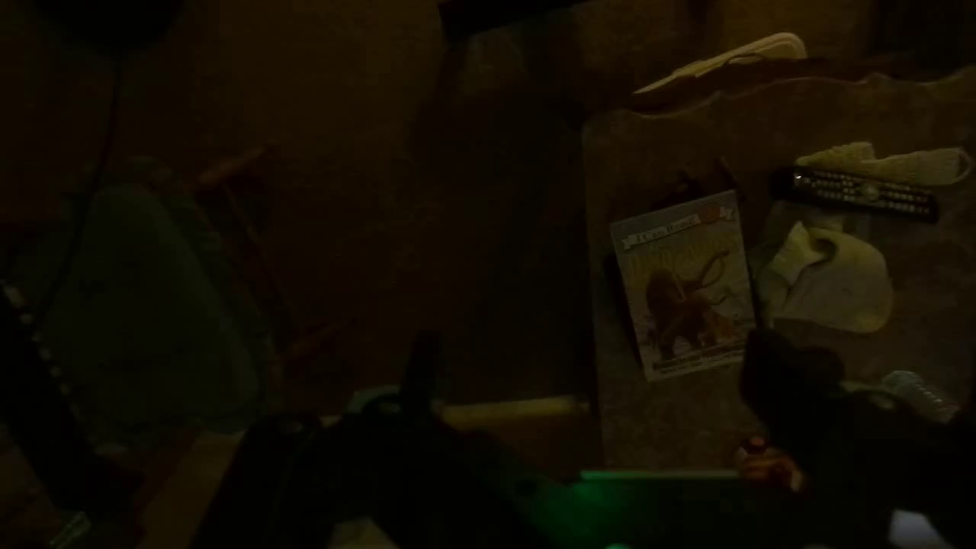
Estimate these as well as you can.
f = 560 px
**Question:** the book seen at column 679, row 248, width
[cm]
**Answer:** Around 15.2 centimeters

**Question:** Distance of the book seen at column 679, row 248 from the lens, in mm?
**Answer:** Around 694 millimeters

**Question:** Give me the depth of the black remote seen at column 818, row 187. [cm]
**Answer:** Around 66.3 centimeters

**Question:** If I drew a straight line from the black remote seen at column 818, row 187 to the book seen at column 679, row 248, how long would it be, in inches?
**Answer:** Around 6.8 inches

